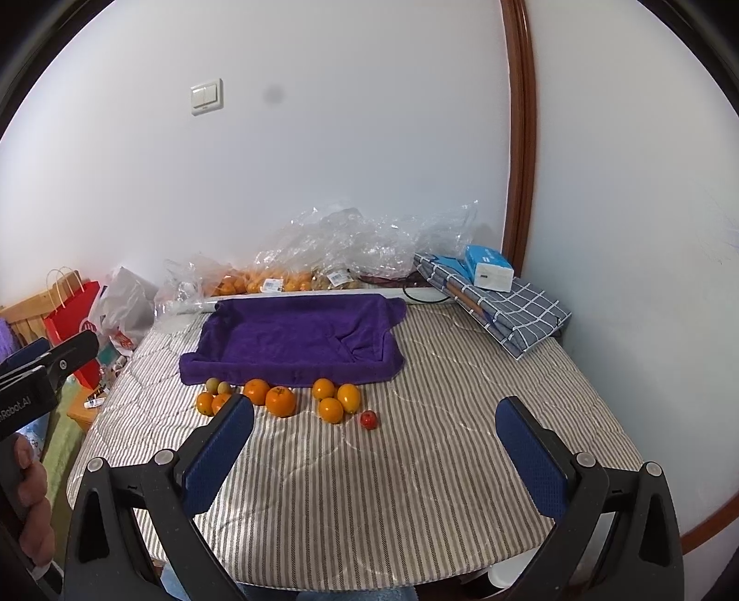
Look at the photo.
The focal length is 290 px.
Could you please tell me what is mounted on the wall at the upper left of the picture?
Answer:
It is a white light switch.
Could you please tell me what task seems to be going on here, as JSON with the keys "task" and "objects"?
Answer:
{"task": "handling or sorting fruit on a table, possibly moving it onto the purple cloth", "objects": ["small round fruits", "purple cloth", "gripper"]}
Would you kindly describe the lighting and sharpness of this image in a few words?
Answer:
Evenly lit, reasonably sharp, with dark curved corners.
Find the distance between the spot at pixel [364, 137] and the camera. Write numbers in words.
Answer:
sixty centimetres
What distance is the purple towel-lined tray located at [295, 338] from the camera at? Write numbers in words.
Answer:
fifty-one centimetres
Looking at this photo, is the small red fruit located at [368, 419] farther from the camera than the spot at pixel [380, 510]? Answer yes or no.
Answer:
yes
